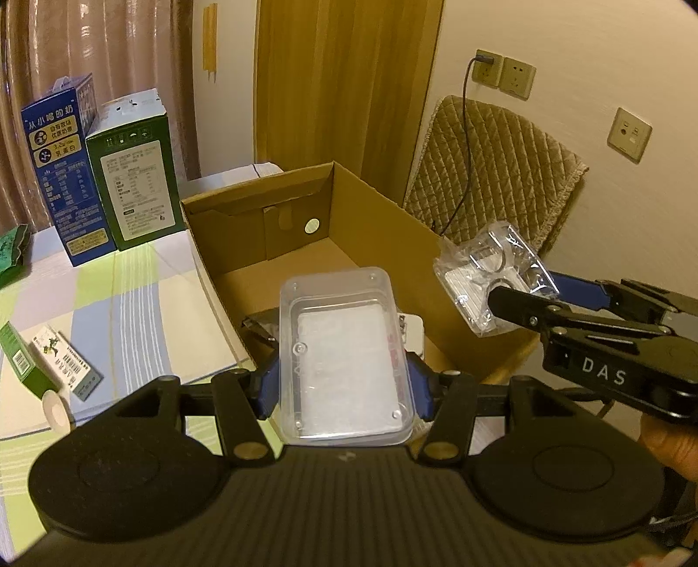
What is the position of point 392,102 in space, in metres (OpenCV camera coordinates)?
(0.123, -0.472, 0.778)

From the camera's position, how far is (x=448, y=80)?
2.434 feet

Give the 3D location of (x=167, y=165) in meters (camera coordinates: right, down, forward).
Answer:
(-0.263, -0.167, 0.407)

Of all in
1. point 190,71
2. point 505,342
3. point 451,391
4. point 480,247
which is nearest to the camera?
point 451,391

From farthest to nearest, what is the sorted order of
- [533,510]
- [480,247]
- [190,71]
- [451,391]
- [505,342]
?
1. [190,71]
2. [505,342]
3. [480,247]
4. [451,391]
5. [533,510]

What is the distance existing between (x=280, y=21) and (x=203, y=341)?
599mm

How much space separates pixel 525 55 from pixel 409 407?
2.611 ft

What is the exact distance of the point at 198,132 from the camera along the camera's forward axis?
1.204 metres

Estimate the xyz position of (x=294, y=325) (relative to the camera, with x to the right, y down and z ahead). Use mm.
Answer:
(-23, 21, 144)

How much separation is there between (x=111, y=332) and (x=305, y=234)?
0.309 metres

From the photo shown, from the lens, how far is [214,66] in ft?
2.457

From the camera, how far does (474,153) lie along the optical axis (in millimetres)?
703

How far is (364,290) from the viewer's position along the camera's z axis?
15.3 centimetres

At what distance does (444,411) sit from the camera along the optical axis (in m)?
0.076

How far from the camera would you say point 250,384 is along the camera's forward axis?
104 mm

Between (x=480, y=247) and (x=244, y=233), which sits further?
(x=244, y=233)

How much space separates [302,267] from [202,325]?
162 millimetres

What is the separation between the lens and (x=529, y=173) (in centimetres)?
59.9

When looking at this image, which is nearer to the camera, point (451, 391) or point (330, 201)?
point (451, 391)

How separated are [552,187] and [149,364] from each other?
29.61 inches

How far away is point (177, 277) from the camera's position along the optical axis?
41.9 centimetres

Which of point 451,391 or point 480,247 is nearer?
point 451,391

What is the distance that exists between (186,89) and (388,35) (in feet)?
2.993
